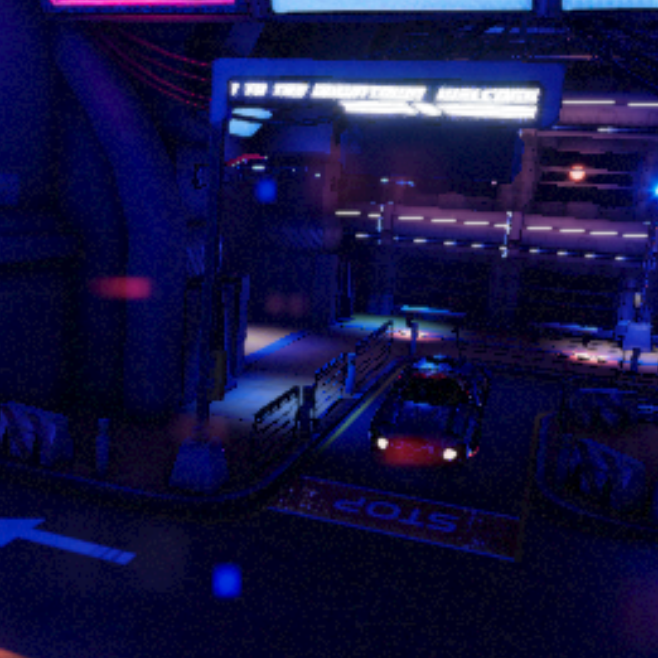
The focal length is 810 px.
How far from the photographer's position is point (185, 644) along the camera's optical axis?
963cm

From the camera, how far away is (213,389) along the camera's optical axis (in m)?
13.9

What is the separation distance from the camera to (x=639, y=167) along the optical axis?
32.3m

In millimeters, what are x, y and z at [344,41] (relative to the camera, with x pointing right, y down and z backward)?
(371, -10395, -29952)

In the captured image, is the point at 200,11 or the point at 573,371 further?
the point at 573,371

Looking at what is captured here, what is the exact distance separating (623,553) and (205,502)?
6.97 metres

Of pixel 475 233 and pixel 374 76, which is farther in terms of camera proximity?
pixel 475 233

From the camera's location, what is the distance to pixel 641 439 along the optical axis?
64.8 ft

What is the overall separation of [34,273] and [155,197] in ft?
9.93

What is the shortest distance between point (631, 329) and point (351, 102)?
2221 cm

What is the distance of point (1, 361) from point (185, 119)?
23.1 ft

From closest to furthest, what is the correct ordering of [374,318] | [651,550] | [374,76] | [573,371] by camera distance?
[374,76]
[651,550]
[573,371]
[374,318]

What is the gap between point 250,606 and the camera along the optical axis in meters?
10.7

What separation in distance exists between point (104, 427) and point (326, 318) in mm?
17742

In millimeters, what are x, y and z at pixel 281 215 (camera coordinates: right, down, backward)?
(-2047, -4398, -31802)

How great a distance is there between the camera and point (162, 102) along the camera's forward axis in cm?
1850

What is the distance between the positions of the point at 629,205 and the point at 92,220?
22609 millimetres

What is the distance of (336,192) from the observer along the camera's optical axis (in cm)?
3317

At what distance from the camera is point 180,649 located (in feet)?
31.2

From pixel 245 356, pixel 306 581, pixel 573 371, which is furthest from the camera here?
pixel 573 371

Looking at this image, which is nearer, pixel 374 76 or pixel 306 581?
pixel 306 581

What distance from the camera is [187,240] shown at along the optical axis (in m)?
19.7

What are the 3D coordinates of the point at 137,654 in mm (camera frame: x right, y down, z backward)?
(-2317, 3889, -9296)
